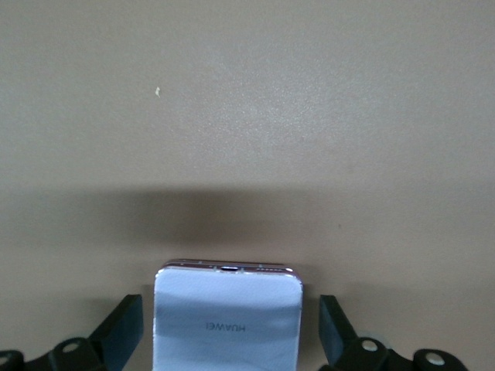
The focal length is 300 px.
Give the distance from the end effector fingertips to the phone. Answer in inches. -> 0.6 inches
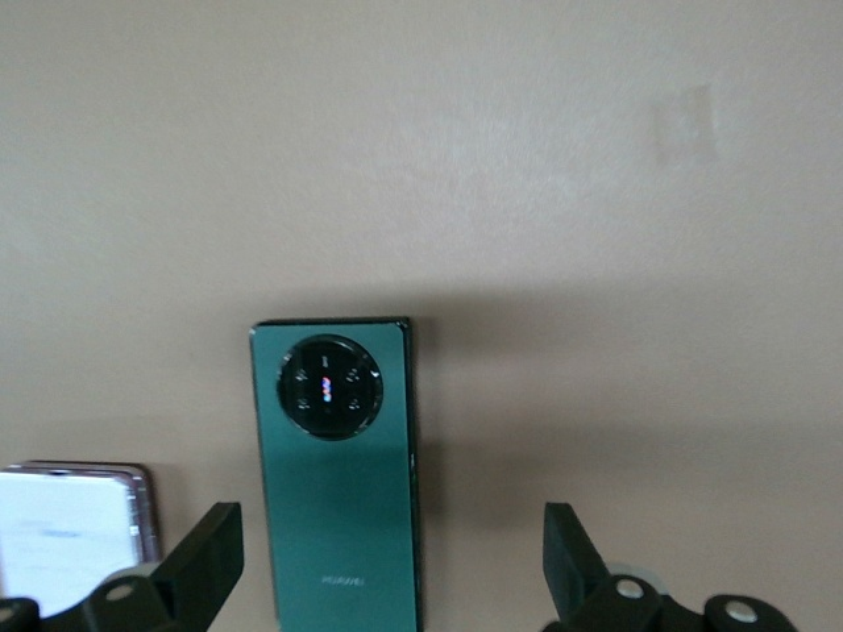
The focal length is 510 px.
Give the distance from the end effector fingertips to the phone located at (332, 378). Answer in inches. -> 2.8 inches
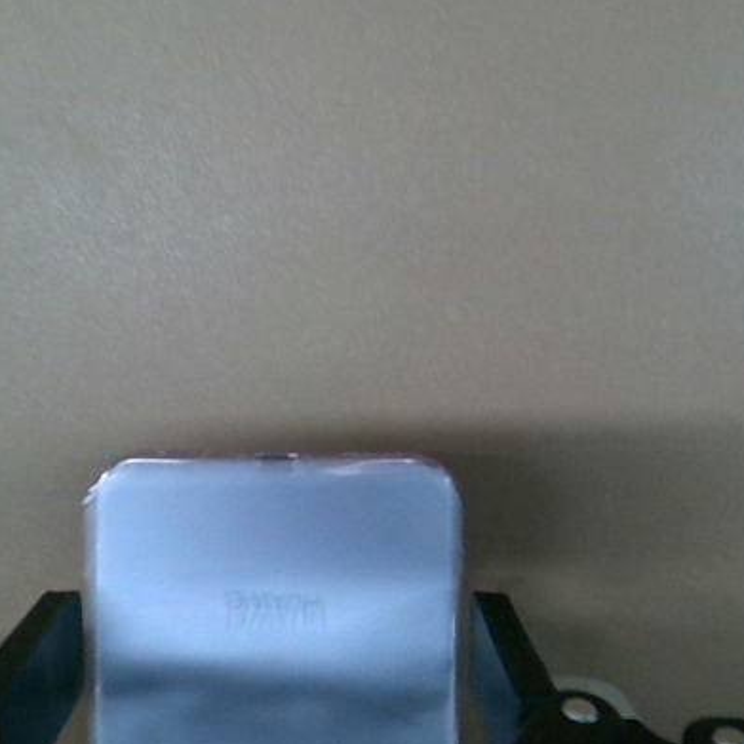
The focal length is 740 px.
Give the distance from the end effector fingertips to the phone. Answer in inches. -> 1.6 inches
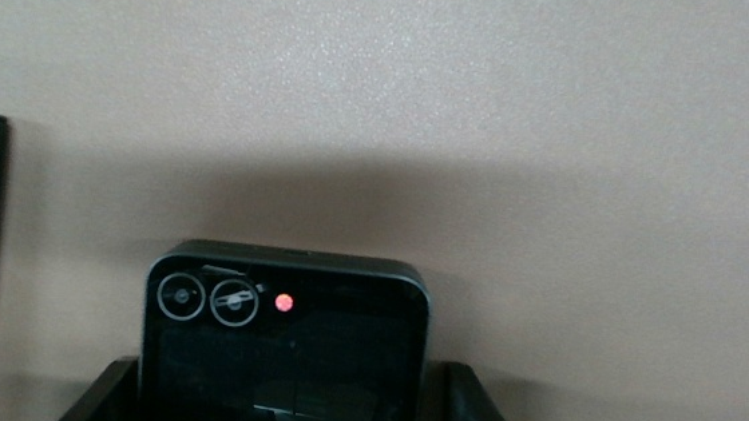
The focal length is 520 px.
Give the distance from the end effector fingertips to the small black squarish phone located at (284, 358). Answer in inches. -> 1.7 inches
